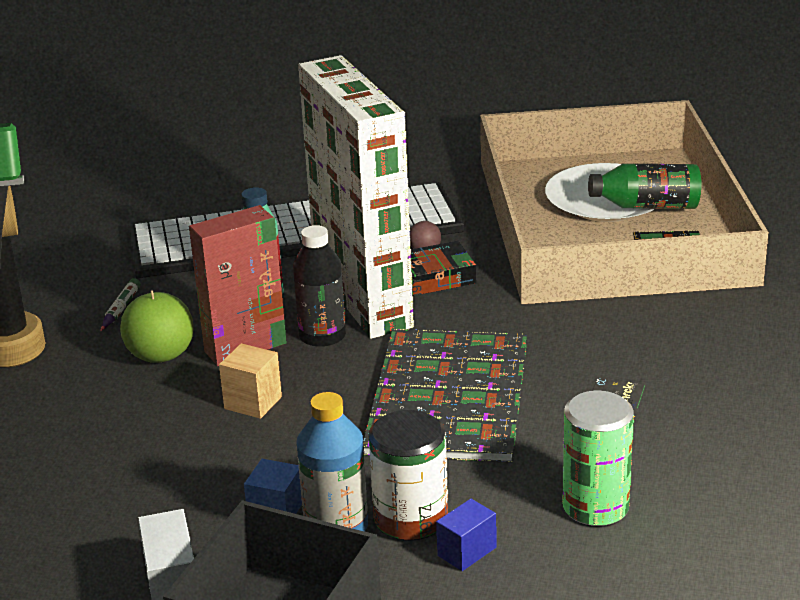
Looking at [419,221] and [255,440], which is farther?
[419,221]

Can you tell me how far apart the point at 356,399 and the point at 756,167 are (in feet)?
2.543

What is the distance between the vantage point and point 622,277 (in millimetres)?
1867

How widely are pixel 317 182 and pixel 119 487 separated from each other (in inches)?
18.73

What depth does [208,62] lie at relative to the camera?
258.9cm

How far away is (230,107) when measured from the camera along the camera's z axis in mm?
2424

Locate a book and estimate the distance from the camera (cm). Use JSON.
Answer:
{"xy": [456, 388], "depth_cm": 170.4}

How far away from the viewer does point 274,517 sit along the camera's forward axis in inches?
56.23

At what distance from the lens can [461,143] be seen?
227.6 cm

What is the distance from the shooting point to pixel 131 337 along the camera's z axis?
1.757 metres

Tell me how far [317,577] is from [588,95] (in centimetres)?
118.6

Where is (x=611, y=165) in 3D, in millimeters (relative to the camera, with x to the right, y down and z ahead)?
(295, -187, 2138)

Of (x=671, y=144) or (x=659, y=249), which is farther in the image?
(x=671, y=144)

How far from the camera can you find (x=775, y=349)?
176.7 cm

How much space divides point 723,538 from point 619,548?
0.102m

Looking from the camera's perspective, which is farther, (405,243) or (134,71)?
(134,71)

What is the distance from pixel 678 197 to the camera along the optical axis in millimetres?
1987

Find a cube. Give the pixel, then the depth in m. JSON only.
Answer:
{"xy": [274, 486], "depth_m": 1.514}

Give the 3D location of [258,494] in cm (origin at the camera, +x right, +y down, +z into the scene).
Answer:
(-14.0, 19.3, 152.0)
